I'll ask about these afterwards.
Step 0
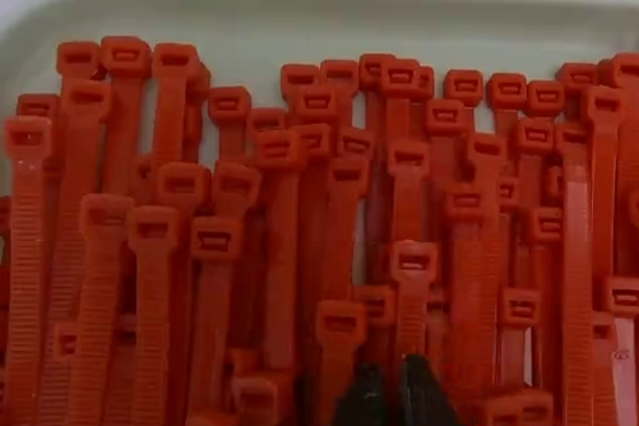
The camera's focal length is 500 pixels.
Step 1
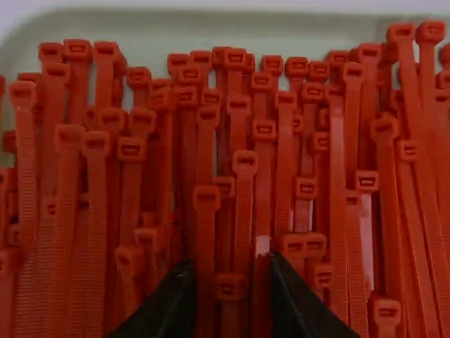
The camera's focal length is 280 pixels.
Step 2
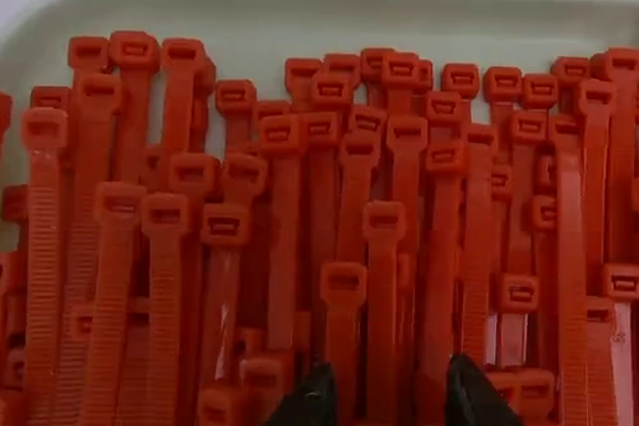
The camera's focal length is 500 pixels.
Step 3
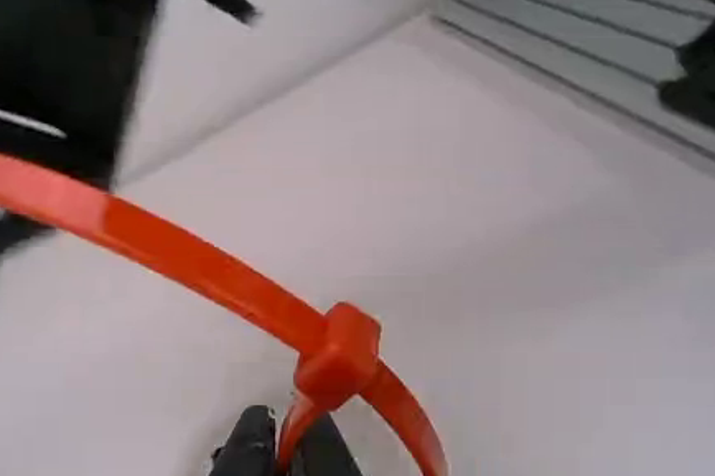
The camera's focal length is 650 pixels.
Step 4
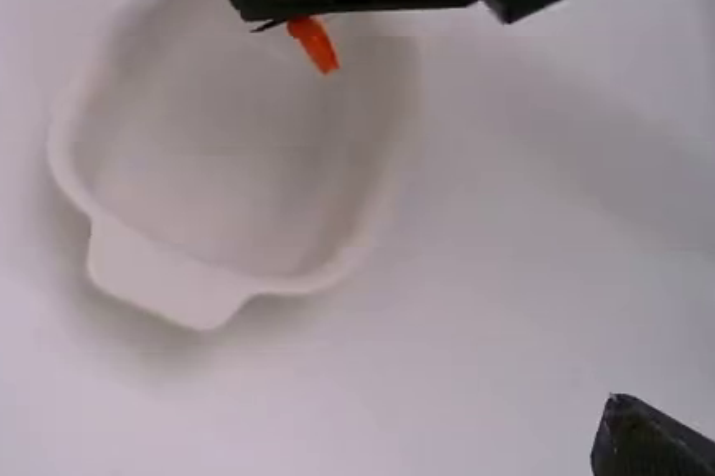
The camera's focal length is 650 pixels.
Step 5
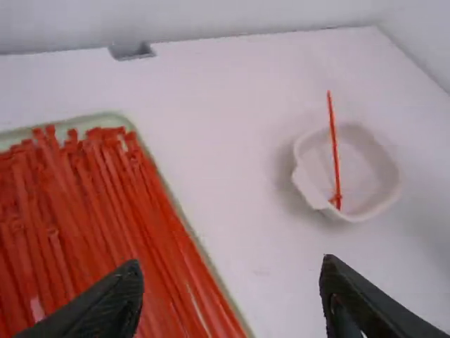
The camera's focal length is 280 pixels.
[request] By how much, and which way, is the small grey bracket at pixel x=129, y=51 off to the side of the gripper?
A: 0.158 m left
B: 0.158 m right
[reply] A
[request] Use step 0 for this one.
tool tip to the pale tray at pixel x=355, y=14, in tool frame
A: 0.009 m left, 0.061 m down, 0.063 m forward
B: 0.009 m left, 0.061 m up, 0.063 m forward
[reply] B
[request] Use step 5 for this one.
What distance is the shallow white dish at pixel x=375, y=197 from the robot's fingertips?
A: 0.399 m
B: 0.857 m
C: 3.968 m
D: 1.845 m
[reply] A
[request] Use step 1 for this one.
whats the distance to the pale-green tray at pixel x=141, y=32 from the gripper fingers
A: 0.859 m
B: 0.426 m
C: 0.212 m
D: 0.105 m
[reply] D
